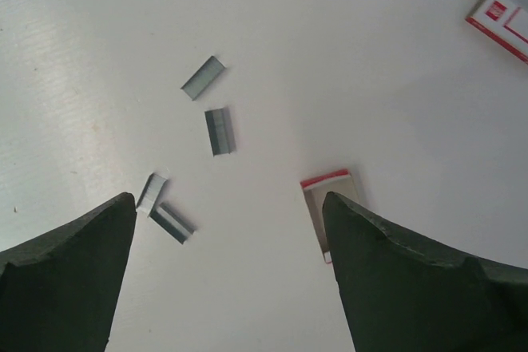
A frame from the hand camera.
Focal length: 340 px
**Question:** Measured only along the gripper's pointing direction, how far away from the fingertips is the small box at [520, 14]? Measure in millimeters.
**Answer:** about 136 mm

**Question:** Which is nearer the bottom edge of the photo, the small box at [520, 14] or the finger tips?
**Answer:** the finger tips

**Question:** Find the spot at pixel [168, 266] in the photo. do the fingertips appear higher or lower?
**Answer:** higher

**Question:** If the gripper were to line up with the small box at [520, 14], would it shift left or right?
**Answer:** right

